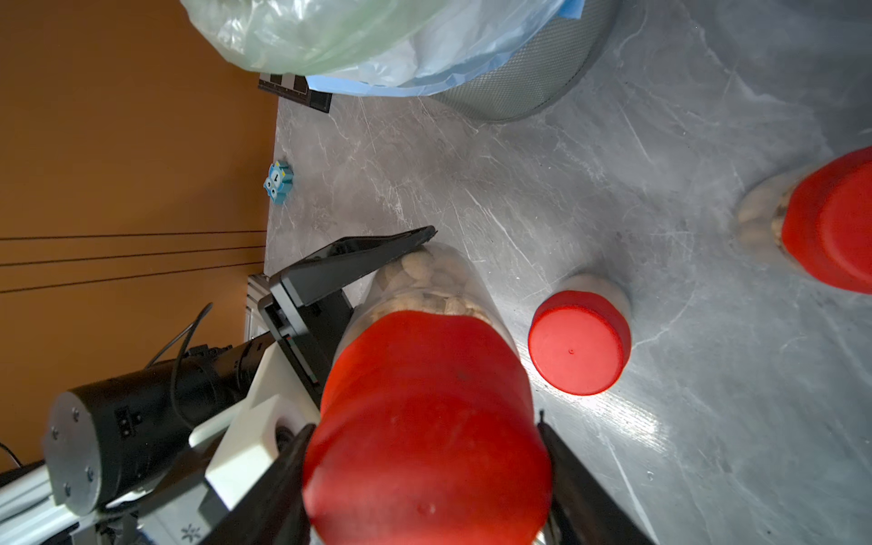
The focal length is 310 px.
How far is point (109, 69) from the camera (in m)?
0.439
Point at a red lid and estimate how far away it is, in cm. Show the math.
Pixel: (579, 330)
Edge pixels: (567, 392), (592, 293)
Span in the image = √((592 − 567)² + (392 − 293)²) = 102 px
Physical span ≈ 7.2 cm
Distance from the camera = focal length × physical span ÷ span in the image = 310 × 7.2 ÷ 102 = 21.9 cm
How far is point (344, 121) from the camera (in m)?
0.505
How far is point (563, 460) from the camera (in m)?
0.077
